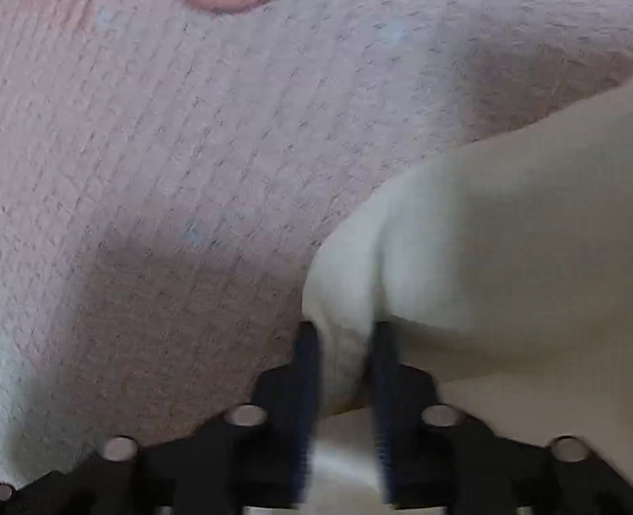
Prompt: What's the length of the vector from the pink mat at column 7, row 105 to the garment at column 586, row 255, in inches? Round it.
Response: 9

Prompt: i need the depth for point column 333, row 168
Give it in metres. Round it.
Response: 0.12

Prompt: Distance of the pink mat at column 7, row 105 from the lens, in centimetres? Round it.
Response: 15

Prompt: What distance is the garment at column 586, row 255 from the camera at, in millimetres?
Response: 104

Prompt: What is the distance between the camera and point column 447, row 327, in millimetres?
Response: 116

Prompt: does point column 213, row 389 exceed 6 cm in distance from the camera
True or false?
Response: true

